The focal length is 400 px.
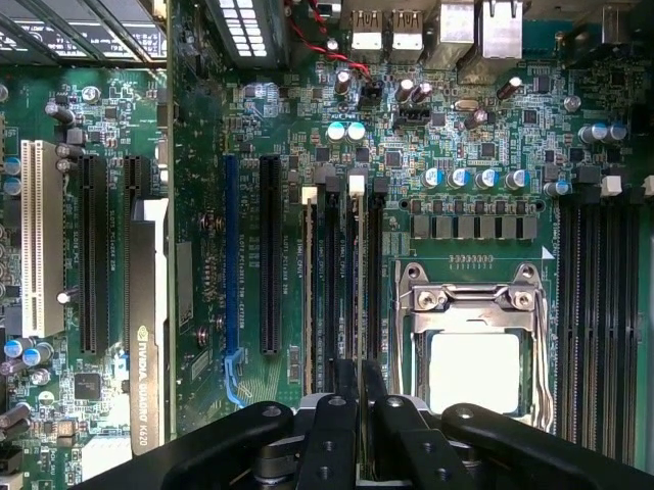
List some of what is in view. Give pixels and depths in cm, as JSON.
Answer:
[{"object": "graphics card", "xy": [148, 338], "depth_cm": 12.1}, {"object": "white latch", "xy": [357, 184], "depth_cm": 17.3}, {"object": "processor socket", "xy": [470, 369], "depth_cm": 18.7}]

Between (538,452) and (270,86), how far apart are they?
0.572ft

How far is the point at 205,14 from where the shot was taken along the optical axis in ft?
0.467

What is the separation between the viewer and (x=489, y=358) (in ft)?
0.615

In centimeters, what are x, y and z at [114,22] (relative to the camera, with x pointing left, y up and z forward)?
(8.0, 8.6, 15.0)

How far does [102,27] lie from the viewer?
15.8 cm

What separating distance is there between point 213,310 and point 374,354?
0.257 feet

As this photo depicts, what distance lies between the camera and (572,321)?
0.195m

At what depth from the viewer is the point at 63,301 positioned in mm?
176

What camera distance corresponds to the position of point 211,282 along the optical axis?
15.6 cm

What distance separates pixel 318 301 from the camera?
18.9 cm

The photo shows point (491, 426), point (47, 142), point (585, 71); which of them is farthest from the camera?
point (585, 71)

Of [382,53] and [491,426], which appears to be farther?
[382,53]

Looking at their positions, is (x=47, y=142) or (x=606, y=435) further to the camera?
(x=606, y=435)

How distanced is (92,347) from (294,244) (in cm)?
10.2

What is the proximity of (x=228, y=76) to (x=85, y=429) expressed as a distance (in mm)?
179

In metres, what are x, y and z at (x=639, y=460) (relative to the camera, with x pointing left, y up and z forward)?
(-0.154, -0.104, 0.197)

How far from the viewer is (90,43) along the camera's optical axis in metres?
0.169
